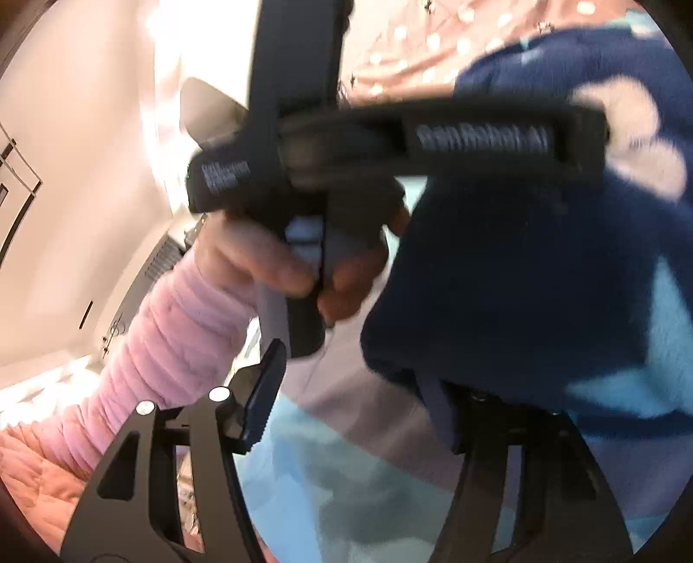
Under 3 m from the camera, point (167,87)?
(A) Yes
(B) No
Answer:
A
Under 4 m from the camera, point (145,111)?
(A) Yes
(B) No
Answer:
A
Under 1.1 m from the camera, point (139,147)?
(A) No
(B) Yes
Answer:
A
